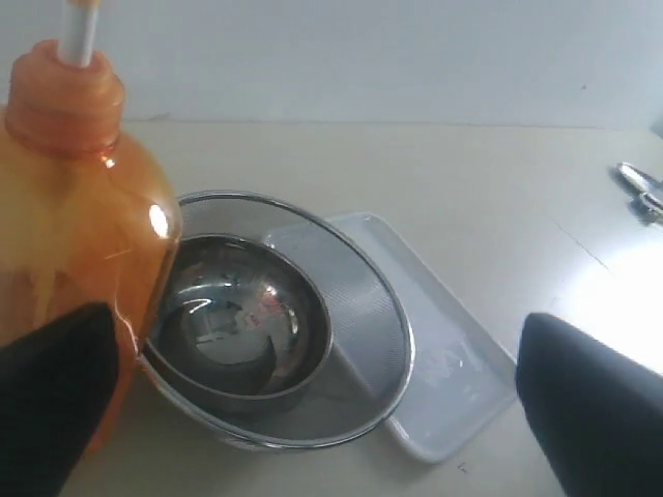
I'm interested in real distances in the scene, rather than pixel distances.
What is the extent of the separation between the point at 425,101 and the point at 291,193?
15.82 inches

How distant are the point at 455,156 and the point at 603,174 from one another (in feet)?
1.578

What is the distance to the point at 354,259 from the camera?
456mm

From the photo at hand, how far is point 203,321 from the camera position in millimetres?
380

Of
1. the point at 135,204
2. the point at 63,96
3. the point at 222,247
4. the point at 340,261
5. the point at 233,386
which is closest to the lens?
the point at 63,96

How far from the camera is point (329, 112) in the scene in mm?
764

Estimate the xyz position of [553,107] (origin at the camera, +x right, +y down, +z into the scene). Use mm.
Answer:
(539, -285, 1238)

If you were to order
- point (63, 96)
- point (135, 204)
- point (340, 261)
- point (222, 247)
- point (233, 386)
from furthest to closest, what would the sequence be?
point (340, 261) → point (222, 247) → point (233, 386) → point (135, 204) → point (63, 96)

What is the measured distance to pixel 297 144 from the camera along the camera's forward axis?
27.73 inches

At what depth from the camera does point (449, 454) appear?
419 millimetres

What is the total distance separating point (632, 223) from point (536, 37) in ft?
1.333

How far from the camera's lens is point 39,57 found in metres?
0.185

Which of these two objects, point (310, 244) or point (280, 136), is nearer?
point (310, 244)

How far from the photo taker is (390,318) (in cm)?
41.3

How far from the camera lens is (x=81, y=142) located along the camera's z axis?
0.619 feet

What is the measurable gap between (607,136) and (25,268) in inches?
61.73

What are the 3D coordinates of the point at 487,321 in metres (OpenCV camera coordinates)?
(0.178, 0.108, 0.576)

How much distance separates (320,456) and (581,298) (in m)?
0.492

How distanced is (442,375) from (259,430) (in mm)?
222

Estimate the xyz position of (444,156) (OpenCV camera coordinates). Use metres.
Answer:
(0.200, -0.119, 0.885)

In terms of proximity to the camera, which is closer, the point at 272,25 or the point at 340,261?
the point at 340,261

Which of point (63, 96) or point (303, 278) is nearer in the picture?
point (63, 96)

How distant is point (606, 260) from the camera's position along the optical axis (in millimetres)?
834
